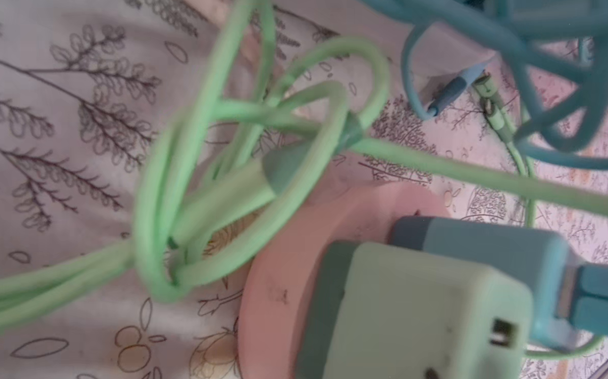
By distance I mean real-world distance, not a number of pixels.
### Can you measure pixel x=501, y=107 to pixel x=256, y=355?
approx 21.3 cm

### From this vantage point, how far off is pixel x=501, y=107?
That's 23.2 cm.

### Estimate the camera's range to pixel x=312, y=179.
The camera is 5.8 cm from pixel x=312, y=179.

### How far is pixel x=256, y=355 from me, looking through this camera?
I'd say 10.2 cm.

